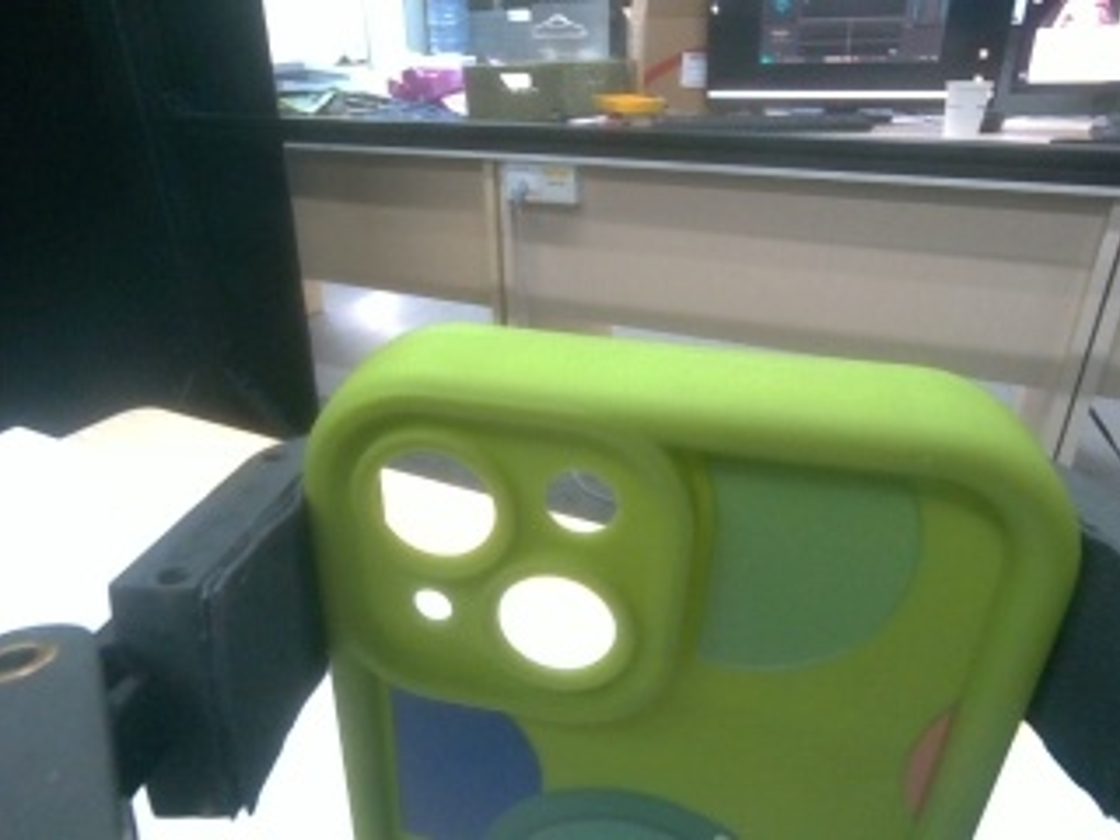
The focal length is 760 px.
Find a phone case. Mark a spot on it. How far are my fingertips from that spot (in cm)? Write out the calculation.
Where the fingertips would meet: pixel (630, 465), depth: about 11.2 cm
Phone case: pixel (698, 561), depth: about 7.7 cm
Forward = object depth - fingertip depth = 7.7 - 11.2 = -3.5 cm
Right of the fingertips: about 0.4 cm
Down from the fingertips: about 0.8 cm
Straight-line distance = sqrt(forward^2 + right^2 + down^2) = sqrt((-3.5)^2 + 0.4^2 + 0.8^2) = 3.6 cm
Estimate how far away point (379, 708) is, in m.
0.090
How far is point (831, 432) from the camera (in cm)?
7.0
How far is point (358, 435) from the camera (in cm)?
7.8
